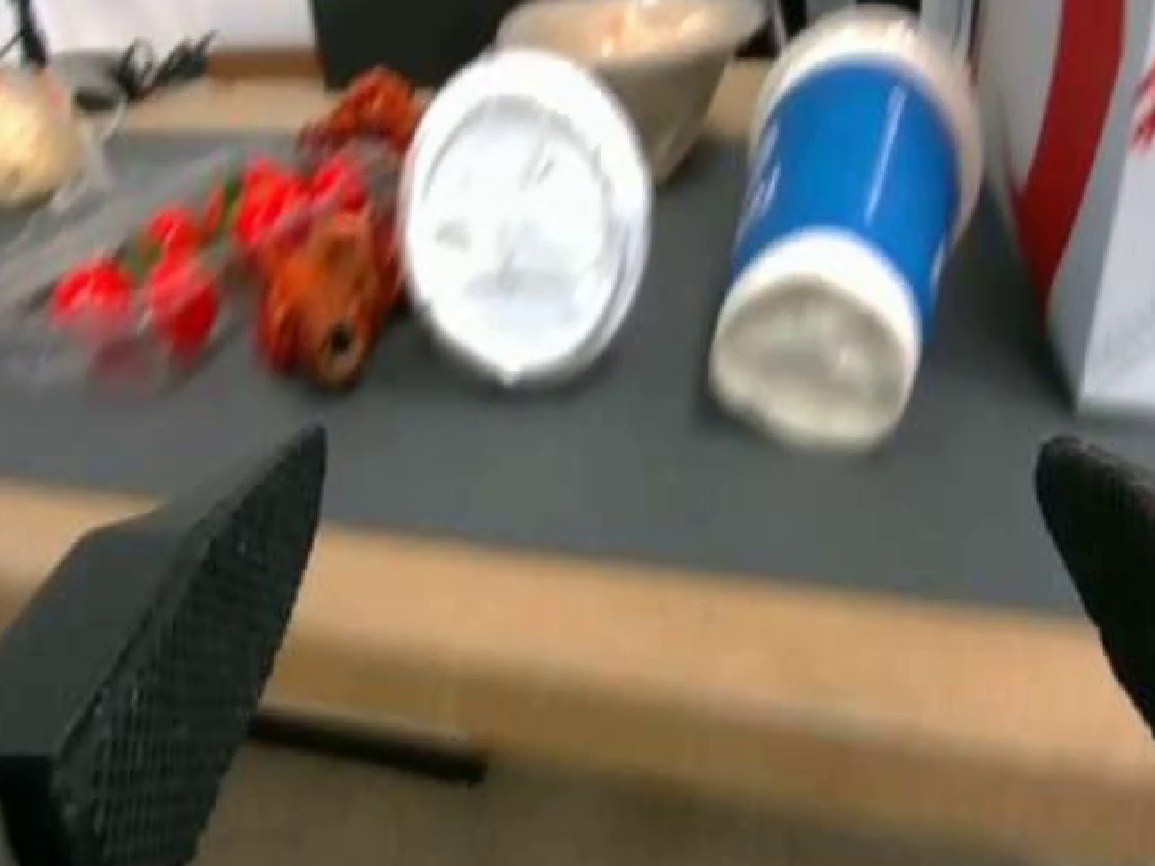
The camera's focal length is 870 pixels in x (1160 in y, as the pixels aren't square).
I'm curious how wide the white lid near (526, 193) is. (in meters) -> 0.086 m.
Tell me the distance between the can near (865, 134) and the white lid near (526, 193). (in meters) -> 0.115 m.
